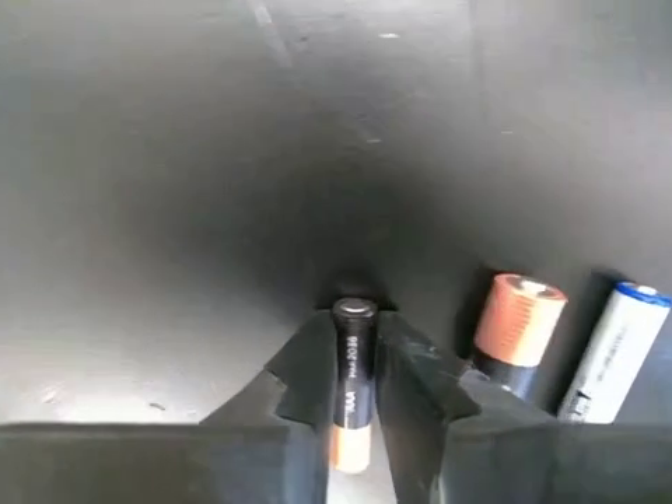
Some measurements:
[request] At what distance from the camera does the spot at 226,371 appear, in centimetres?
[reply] ~10.7 centimetres
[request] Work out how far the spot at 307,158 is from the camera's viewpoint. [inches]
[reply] ~3.7 inches
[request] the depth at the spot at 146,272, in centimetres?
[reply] ~9.8 centimetres
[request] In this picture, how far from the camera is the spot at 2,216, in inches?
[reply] ~3.6 inches
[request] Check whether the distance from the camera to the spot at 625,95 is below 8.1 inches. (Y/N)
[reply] Y
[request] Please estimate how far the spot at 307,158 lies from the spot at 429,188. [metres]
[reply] ~0.026 metres
